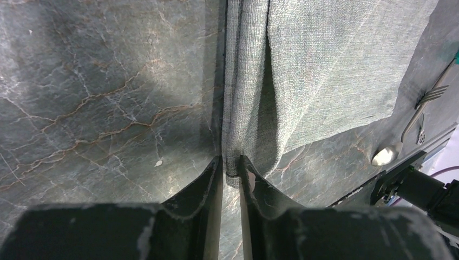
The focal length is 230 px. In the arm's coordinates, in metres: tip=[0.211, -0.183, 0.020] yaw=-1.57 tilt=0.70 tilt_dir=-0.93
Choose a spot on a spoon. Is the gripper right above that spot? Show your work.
Spoon: at (387, 154)
Spot straight below the gripper: (227, 157)
Offset right in the image ≈ 0.278 m
Offset up in the image ≈ -0.103 m
Image right, in the arm's axes = (cos(yaw), sin(yaw)) = (cos(-1.57), sin(-1.57)) = (0.001, -1.000)
Image up, in the arm's axes = (-sin(yaw), cos(yaw)) = (1.000, 0.001)
Move = offset right × image right + offset up × image up = 0.278 × (0.001, -1.000) + (-0.103) × (1.000, 0.001) = (-0.103, -0.278) m
New position = tip + move = (0.211, -0.183) + (-0.103, -0.278) = (0.108, -0.461) m
Length of the move = √((-0.103)² + (-0.278)²) = 0.296 m
Lined up (within 0.02 m)? 0.296 ≥ 0.02, so no
